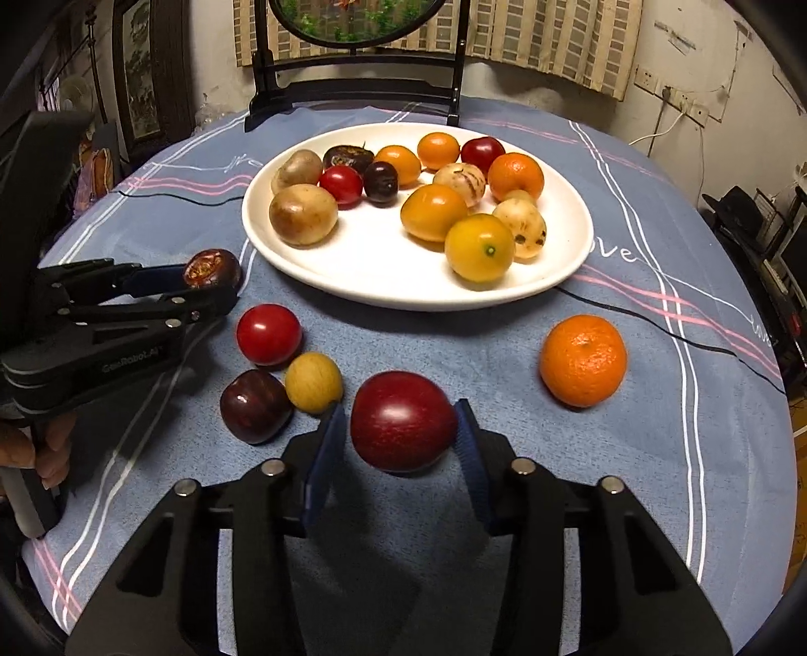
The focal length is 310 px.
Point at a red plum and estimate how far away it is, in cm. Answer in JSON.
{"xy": [402, 420], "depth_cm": 9.9}
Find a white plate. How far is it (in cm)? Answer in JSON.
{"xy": [565, 263], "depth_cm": 15.6}
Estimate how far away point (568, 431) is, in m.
0.126
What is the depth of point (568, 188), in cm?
20.9
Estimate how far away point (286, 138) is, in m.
0.329
